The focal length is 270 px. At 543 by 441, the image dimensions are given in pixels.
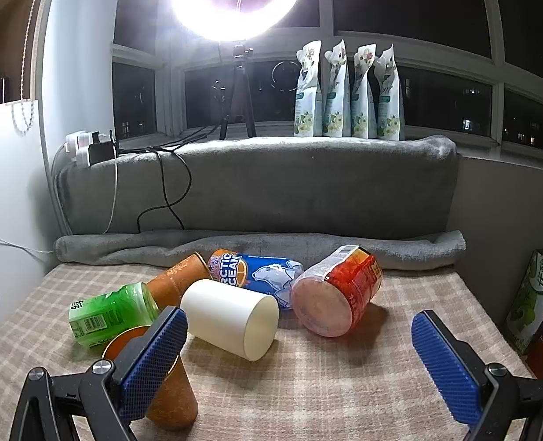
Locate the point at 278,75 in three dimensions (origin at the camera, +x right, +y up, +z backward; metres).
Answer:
(0.016, 0.635, -1.068)

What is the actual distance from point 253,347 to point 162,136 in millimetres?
1092

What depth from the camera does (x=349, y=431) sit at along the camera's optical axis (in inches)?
6.83

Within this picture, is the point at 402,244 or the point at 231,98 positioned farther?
the point at 231,98

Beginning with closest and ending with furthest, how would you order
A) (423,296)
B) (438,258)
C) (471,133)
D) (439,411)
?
1. (439,411)
2. (423,296)
3. (438,258)
4. (471,133)

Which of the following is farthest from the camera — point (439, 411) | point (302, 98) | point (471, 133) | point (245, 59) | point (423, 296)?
point (471, 133)

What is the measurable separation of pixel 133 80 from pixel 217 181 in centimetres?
85.3

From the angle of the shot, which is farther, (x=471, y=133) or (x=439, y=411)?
(x=471, y=133)

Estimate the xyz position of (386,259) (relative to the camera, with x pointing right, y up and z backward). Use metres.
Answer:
(0.176, -0.059, -0.389)

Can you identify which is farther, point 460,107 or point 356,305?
point 460,107

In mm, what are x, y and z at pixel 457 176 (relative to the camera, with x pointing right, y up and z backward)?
(317, 81, -384)

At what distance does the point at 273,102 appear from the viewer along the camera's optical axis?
112.5 centimetres

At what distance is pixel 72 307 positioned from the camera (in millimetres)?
270

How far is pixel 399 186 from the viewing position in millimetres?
408

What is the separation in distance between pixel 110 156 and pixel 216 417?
49.8 centimetres

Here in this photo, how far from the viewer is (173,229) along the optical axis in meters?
0.487

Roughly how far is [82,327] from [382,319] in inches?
14.98

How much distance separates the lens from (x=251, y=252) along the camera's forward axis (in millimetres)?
433

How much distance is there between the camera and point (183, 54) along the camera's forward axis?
3.376ft

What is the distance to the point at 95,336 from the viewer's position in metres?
0.262

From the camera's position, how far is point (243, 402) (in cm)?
21.5

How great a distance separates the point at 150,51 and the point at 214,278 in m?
1.126

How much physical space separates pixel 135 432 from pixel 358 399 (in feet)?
0.717
